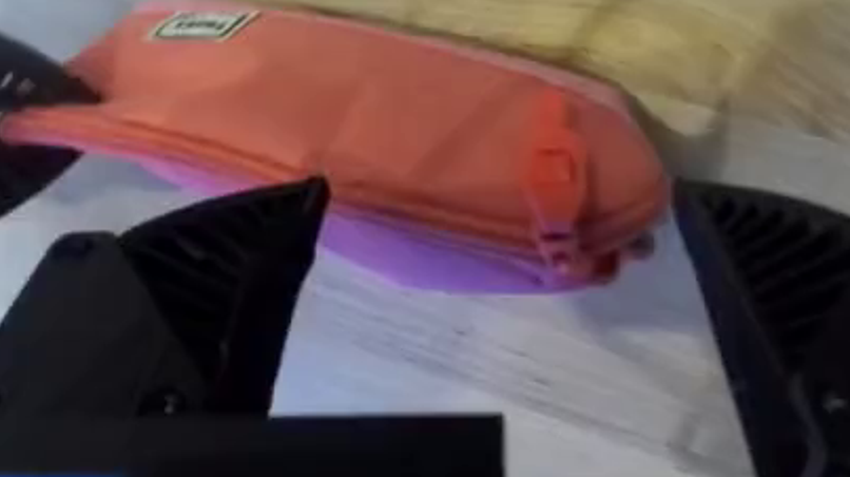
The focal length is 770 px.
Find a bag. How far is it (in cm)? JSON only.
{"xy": [481, 155], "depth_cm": 22.9}
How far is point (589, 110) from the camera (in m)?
0.250
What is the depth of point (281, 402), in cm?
34.7
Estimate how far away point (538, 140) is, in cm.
23.2
